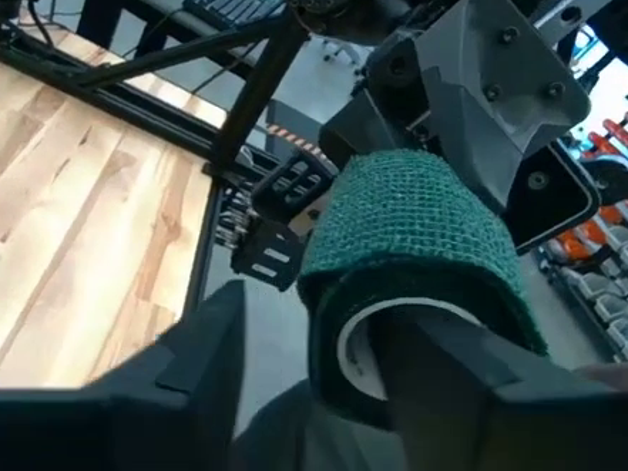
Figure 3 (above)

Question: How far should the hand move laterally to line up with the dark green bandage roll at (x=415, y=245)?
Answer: Right by 1.9 cm.

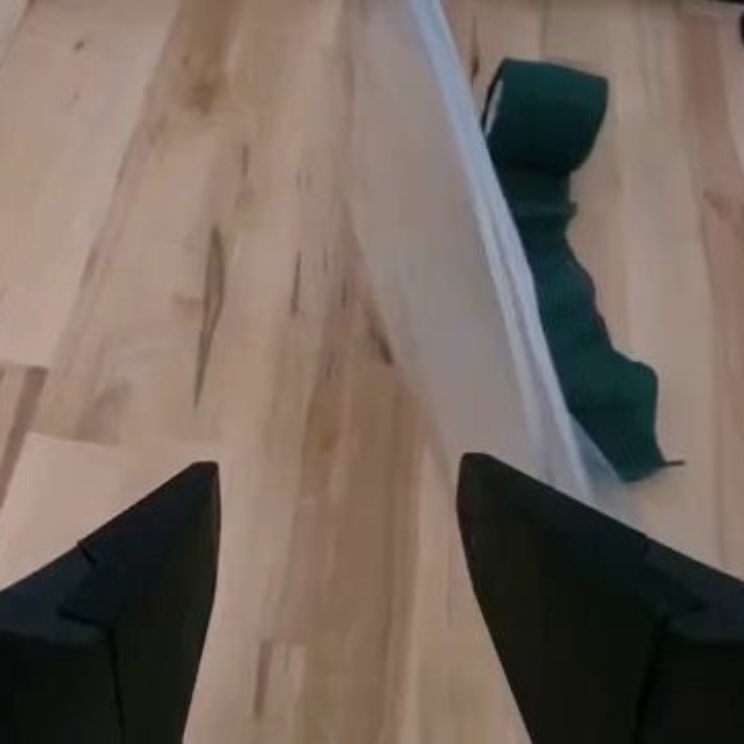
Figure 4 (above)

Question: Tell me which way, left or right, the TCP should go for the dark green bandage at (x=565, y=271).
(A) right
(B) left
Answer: A

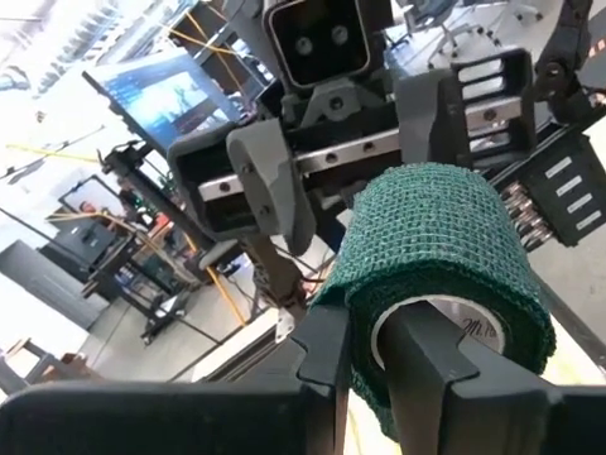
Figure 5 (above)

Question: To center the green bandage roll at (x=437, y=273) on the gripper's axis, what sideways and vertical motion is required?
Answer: Right by 1.3 cm / up by 1.6 cm.

